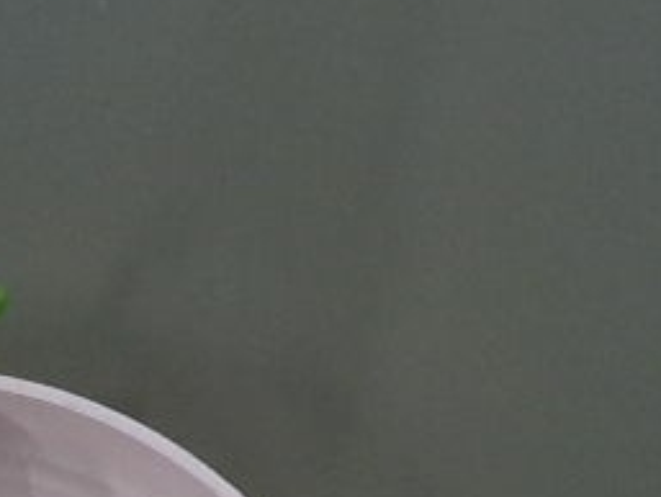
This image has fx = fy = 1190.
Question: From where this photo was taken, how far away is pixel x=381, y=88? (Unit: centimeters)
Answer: 27.2

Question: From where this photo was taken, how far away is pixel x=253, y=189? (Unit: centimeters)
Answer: 26.7

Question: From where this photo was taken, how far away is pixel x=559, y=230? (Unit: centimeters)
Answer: 26.3

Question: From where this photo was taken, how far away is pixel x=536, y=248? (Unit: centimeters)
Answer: 26.2

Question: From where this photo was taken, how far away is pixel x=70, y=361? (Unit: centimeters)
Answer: 25.8

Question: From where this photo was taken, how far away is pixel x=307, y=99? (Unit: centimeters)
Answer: 27.1

